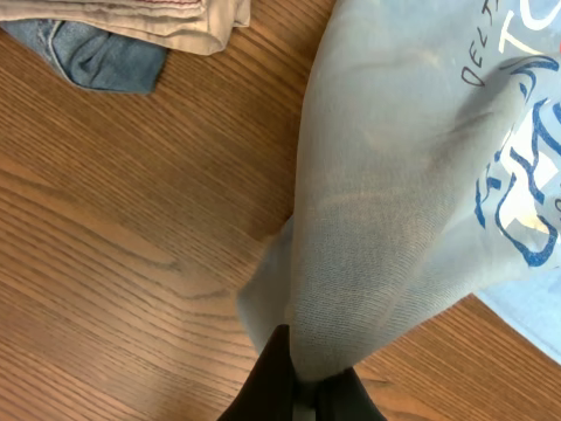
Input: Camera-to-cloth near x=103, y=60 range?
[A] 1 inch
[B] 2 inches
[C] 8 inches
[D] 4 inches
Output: [C] 8 inches
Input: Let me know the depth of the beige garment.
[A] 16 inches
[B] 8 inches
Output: [B] 8 inches
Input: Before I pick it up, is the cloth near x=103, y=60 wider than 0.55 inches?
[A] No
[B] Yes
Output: [B] Yes
